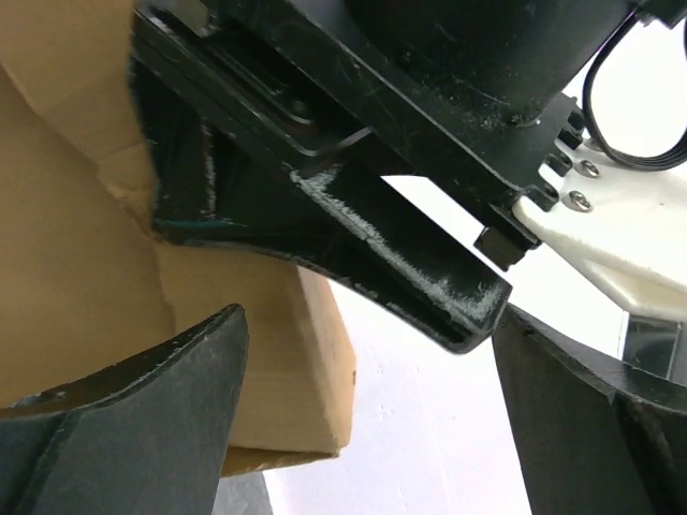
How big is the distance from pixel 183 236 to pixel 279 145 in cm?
6.1

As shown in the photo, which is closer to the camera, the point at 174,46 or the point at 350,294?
the point at 174,46

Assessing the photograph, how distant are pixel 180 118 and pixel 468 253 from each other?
0.251 feet

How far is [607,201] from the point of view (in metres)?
0.096

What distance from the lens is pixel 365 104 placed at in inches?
3.48

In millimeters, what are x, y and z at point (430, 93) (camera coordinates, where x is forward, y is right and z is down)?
(88, 17, -31)

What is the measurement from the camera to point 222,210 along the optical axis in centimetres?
12.7

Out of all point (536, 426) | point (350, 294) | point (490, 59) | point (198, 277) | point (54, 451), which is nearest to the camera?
point (54, 451)

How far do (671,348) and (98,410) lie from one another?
4.03 inches

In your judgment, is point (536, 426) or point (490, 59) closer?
point (490, 59)

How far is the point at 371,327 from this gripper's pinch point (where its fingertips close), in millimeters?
489

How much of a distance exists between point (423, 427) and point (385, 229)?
57.4 centimetres

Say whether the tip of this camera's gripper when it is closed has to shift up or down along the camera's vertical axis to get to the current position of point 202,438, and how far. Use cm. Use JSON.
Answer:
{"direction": "down", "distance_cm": 2.5}

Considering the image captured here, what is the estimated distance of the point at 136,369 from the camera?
9.4 centimetres

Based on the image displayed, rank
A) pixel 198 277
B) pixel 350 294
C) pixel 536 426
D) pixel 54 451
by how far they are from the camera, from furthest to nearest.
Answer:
pixel 350 294 → pixel 198 277 → pixel 536 426 → pixel 54 451

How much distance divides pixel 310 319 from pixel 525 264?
527mm

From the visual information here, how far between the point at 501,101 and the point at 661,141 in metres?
0.643

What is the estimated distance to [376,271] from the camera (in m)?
0.102

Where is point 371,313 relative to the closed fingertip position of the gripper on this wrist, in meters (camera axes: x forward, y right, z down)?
(0.482, 0.031, 0.059)

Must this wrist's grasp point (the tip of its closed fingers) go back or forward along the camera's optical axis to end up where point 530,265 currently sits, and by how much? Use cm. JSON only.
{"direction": "forward", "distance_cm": 46.6}

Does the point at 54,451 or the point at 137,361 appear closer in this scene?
the point at 54,451

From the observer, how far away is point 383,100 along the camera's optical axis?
86 mm

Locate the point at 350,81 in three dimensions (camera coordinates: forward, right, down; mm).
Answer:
(87, 1, -33)

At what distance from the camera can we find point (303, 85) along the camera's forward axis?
0.324ft

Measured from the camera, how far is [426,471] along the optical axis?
0.610 m

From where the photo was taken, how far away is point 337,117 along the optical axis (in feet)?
0.321

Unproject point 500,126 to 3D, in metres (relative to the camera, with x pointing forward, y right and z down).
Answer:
(0.094, 0.033, -0.027)
